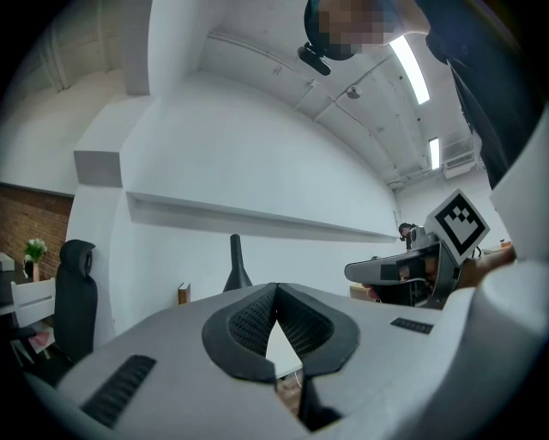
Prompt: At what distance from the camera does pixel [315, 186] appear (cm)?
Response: around 123.7cm

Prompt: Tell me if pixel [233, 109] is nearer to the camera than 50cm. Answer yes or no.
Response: no

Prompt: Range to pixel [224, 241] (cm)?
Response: around 87.3cm

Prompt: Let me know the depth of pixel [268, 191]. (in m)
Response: around 0.954m

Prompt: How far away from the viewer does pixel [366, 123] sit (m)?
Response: around 1.619m

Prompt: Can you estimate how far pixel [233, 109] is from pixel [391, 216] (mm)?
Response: around 3613mm

